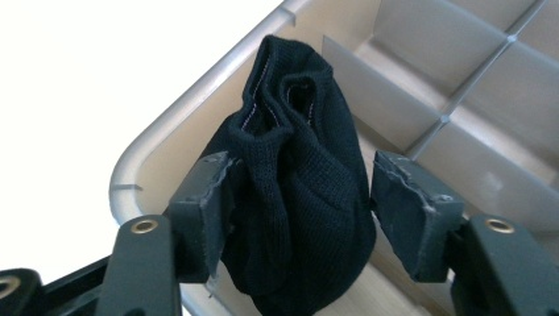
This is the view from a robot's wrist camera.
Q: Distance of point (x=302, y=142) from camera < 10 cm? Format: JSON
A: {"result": true}
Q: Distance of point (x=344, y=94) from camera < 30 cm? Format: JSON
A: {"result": true}
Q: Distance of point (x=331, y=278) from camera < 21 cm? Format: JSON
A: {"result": true}
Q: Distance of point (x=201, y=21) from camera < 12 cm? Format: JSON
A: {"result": false}
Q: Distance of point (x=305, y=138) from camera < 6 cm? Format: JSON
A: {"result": false}
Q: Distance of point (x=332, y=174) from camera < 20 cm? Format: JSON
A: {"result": true}
